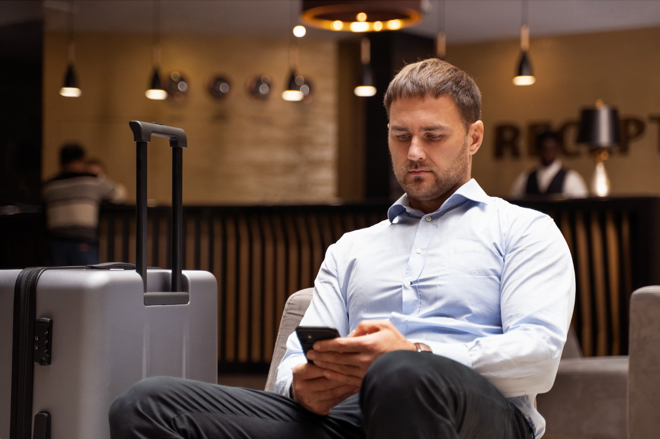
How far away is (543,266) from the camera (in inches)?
58.8

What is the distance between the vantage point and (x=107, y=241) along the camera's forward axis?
16.2ft

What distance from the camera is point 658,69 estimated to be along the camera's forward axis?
25.2ft

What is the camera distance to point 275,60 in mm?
8336

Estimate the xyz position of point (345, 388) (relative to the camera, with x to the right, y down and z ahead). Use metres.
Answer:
(0.03, 0.33, 1.39)

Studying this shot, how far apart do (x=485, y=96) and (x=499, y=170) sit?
91cm

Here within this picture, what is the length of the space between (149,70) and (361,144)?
2613 millimetres

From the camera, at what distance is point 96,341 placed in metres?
1.52

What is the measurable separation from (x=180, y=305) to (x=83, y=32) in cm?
719

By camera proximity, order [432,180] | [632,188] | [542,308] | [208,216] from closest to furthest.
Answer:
[542,308]
[432,180]
[208,216]
[632,188]

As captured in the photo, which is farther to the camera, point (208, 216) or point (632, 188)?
point (632, 188)

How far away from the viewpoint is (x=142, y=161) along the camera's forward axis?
5.57 feet

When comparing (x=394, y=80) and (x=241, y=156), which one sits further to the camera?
(x=241, y=156)

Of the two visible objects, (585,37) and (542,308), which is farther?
(585,37)

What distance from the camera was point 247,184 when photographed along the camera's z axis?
27.5 ft

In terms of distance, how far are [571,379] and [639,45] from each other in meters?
6.08

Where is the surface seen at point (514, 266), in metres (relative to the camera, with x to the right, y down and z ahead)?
(0.40, 0.10, 1.52)

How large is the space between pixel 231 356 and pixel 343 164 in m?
4.16

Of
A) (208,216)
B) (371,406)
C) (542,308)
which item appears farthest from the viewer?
(208,216)

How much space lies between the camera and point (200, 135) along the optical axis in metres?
8.25

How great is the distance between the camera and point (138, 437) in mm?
1353

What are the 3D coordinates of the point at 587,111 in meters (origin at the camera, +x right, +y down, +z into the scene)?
(2.44, -1.03, 6.68)

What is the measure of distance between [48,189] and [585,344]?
12.1ft
